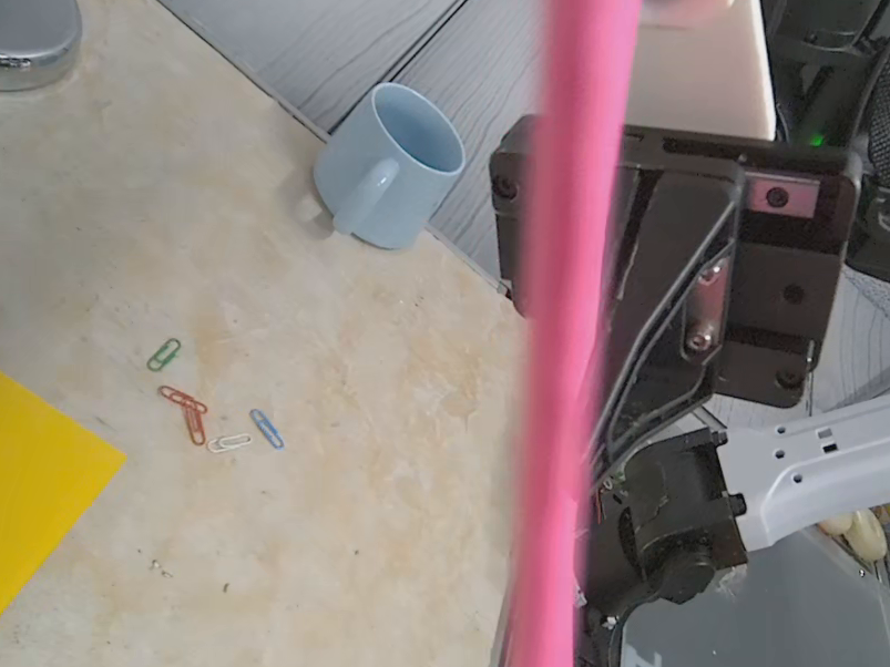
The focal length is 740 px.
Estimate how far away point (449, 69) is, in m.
0.680
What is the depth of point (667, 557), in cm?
49.9
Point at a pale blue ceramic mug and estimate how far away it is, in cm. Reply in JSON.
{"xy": [389, 165], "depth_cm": 55.3}
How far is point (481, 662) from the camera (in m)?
0.470
